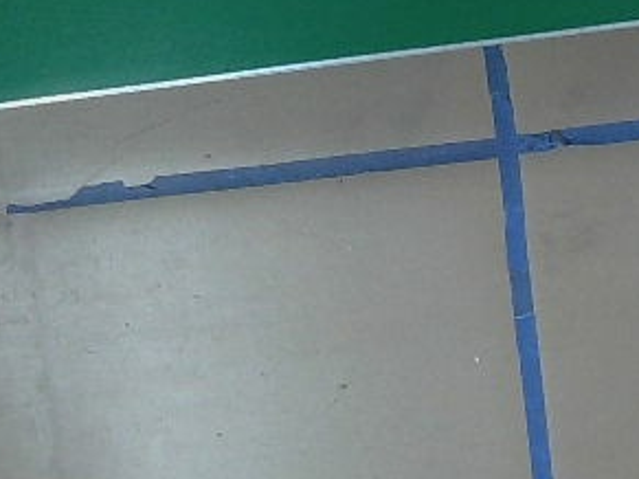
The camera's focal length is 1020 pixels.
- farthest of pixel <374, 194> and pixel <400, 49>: pixel <374, 194>
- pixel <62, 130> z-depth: 51.7 cm
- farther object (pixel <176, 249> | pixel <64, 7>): pixel <176, 249>
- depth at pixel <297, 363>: 52.0 cm
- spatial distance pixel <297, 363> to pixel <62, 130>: 16.4 cm
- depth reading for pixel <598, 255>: 49.3 cm
